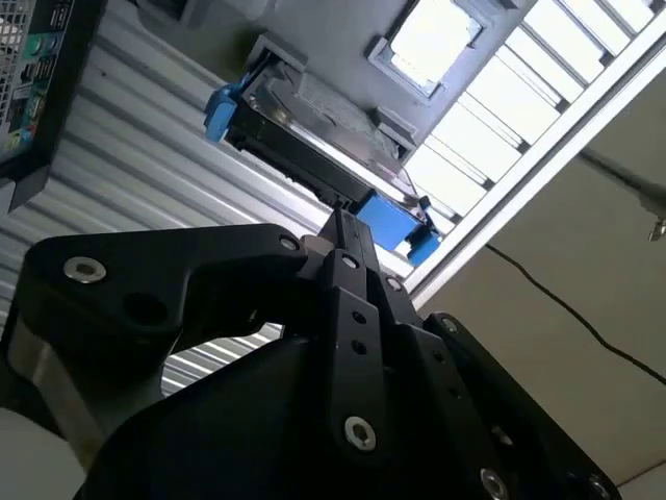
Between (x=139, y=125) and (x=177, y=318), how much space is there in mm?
287

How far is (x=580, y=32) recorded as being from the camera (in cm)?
28.0

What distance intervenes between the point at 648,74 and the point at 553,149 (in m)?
0.076

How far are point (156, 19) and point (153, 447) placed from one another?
11.69 inches

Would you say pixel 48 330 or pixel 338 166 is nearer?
pixel 48 330

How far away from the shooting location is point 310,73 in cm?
28.8

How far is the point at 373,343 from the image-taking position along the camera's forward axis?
8.7 cm

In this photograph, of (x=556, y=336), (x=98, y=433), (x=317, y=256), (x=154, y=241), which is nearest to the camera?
(x=98, y=433)

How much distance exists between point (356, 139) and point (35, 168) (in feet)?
0.804

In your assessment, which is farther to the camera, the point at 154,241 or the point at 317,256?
the point at 317,256

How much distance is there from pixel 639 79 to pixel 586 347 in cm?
41.6

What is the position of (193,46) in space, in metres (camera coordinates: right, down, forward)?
(-0.096, -0.140, 0.281)

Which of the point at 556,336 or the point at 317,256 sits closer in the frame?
the point at 317,256

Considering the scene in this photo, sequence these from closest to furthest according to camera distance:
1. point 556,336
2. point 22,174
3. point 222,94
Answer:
point 222,94 < point 22,174 < point 556,336

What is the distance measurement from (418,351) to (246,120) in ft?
0.386

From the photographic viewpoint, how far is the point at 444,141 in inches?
12.57

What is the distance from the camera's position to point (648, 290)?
1.718ft

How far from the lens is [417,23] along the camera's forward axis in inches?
10.21

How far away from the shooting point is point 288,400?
7.3 cm

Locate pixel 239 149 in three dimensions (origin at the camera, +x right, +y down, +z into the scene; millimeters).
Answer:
(-39, -42, 172)

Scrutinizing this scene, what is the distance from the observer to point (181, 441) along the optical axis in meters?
0.057

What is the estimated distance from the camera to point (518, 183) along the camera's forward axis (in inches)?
13.49

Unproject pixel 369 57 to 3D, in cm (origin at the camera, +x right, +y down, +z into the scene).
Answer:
(2.5, -12.8, 27.3)
